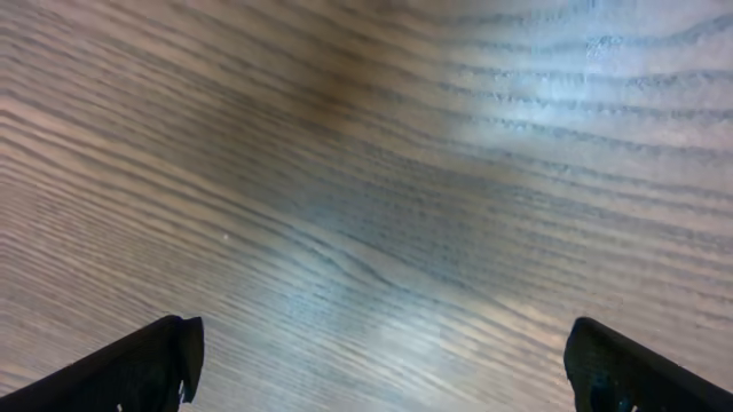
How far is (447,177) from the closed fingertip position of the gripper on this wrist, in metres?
0.07

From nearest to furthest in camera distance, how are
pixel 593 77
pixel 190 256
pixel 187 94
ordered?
pixel 593 77 → pixel 187 94 → pixel 190 256

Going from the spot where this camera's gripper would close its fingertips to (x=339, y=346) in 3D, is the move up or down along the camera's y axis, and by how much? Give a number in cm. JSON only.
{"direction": "down", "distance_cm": 3.3}

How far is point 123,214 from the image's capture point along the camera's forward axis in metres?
0.17

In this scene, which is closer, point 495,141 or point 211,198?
point 495,141

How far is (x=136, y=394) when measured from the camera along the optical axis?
0.08m

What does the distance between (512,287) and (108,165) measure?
7.13 inches

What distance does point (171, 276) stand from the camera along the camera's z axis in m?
0.18

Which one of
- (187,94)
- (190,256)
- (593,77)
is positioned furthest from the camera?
(190,256)

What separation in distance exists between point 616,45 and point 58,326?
11.26 inches

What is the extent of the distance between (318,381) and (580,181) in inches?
5.95

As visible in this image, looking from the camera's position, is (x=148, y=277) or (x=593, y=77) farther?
(x=148, y=277)

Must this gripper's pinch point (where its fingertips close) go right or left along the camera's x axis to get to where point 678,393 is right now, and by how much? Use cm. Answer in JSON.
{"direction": "right", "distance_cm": 5.2}

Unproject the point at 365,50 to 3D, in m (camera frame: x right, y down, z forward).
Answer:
(-0.001, -0.055, 0.130)

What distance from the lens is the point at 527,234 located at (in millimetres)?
146

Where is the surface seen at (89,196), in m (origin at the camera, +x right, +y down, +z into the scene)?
(-0.126, -0.005, 0.167)

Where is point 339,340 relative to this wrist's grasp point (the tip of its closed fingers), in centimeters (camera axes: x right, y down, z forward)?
(-1.2, 3.0, 8.1)

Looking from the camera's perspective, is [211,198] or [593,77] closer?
[593,77]

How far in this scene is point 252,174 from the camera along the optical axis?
153 mm

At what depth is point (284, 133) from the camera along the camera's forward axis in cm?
14.5

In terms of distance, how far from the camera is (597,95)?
12.5cm

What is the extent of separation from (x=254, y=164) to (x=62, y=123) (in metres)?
0.09

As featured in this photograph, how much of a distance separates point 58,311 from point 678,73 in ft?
0.96

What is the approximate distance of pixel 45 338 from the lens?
20.4 cm

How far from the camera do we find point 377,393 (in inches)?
7.29

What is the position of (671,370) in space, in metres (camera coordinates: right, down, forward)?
(0.055, 0.029, 0.066)

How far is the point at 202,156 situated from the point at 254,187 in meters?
0.03
